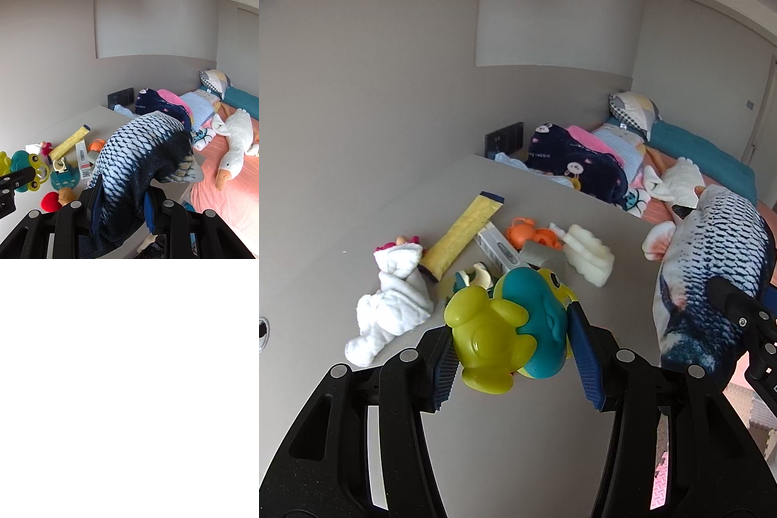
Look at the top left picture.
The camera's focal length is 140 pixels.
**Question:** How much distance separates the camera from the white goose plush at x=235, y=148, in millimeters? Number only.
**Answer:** 672

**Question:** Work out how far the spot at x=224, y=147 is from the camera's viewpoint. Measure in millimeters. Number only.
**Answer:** 798

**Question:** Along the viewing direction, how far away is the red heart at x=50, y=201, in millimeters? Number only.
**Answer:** 223

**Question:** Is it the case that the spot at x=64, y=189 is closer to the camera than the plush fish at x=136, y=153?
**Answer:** no

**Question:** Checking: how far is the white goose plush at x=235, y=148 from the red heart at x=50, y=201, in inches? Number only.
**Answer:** 36.3

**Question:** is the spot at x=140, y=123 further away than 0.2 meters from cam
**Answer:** no

